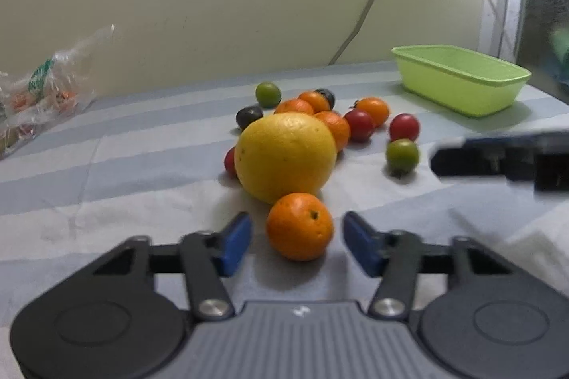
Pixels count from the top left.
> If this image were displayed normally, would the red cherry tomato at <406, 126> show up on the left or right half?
Right
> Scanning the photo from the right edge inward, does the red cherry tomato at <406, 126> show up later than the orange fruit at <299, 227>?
No
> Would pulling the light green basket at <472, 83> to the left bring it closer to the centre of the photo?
Yes
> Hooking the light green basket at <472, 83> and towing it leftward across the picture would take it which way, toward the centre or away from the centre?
Toward the centre
